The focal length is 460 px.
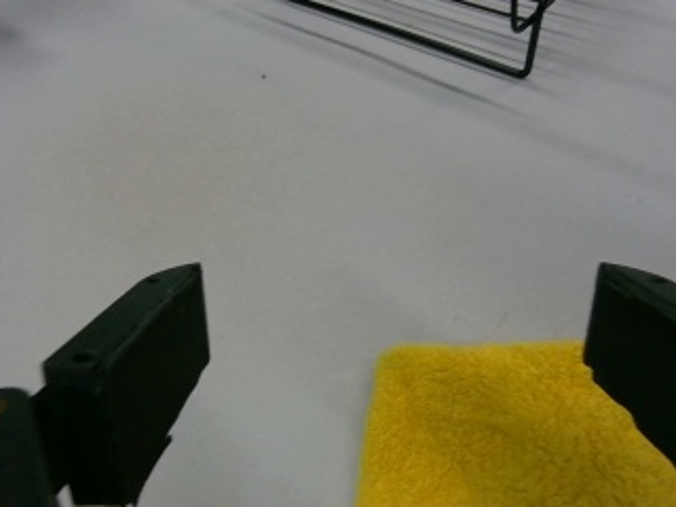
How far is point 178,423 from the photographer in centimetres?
16.0

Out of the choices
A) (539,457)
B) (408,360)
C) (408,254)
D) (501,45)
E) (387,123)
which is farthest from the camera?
(501,45)

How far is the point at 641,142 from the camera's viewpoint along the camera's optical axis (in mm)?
204

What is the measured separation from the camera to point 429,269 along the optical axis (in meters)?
0.181

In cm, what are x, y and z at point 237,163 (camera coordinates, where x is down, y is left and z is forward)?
(-4.6, 5.1, 23.6)

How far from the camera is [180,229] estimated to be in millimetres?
215

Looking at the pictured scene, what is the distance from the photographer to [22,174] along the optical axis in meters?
0.258

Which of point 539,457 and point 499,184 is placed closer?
point 539,457

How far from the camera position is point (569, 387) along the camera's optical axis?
0.139m

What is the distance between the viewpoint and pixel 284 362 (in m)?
0.168

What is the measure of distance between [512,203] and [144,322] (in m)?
0.164

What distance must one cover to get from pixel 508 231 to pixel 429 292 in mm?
44

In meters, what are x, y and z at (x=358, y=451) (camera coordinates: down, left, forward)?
(0.063, -0.007, 0.146)

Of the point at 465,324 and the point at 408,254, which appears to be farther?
the point at 408,254

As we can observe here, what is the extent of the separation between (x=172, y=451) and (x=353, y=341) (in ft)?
0.234

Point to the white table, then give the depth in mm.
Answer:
(309, 191), 217 mm

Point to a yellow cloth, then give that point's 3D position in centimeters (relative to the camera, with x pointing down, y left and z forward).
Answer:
[497,421], at (5.1, -4.8, 13.7)

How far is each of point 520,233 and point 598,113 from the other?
0.286 ft

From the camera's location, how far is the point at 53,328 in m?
0.192
